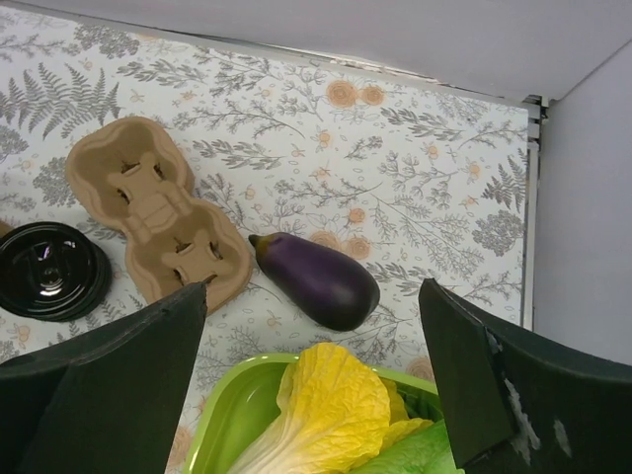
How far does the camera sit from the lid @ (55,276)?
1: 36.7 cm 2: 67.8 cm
1

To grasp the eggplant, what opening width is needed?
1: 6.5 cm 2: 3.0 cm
1

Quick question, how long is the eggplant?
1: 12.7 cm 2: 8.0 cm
1

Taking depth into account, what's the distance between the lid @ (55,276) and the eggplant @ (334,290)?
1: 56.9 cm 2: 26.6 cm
2

